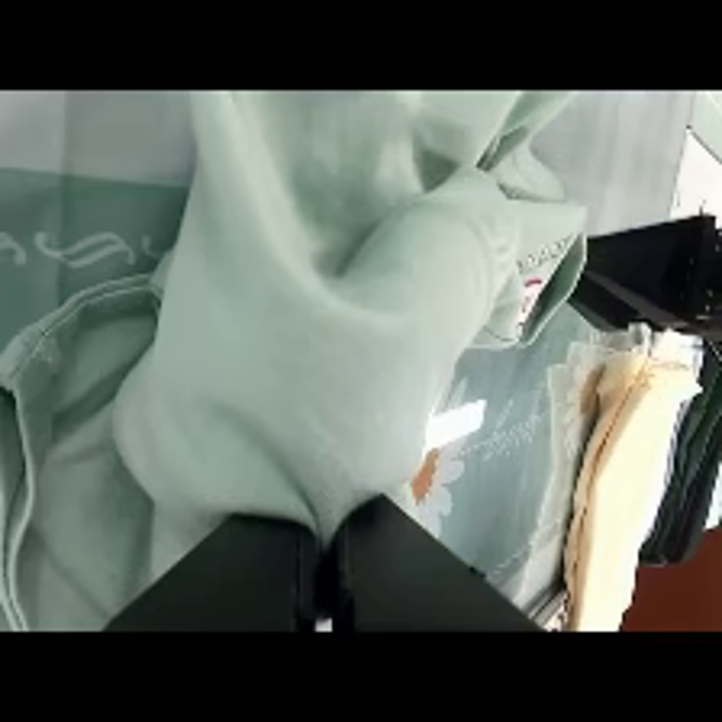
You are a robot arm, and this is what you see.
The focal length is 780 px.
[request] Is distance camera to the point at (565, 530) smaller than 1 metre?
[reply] yes
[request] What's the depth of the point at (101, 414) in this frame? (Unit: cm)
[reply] Its depth is about 22.0 centimetres.
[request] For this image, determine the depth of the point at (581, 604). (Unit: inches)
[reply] The camera is 27.6 inches from the point at (581, 604).
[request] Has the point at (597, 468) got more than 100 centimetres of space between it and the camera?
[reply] no
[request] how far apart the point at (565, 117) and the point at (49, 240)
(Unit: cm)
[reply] 36.5 centimetres or so.
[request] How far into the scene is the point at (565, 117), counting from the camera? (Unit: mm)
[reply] 469 millimetres, roughly.
